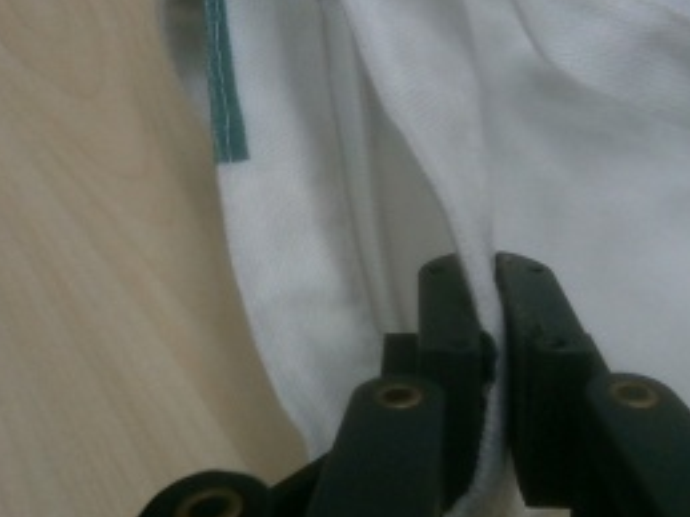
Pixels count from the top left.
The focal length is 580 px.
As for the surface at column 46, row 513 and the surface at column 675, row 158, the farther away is the surface at column 675, row 158.
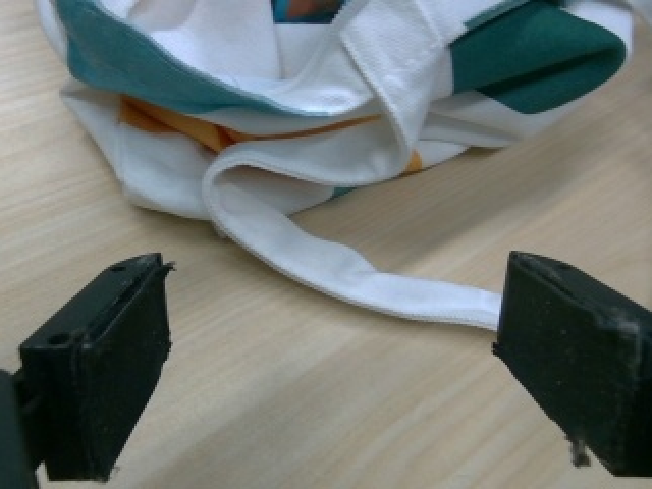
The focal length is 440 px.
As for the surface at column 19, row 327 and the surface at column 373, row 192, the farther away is the surface at column 373, row 192.
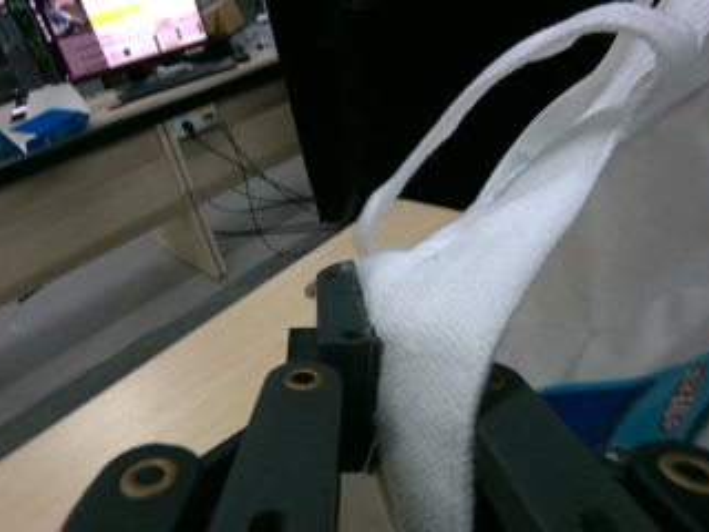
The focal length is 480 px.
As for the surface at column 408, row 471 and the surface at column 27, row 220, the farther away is the surface at column 27, row 220.
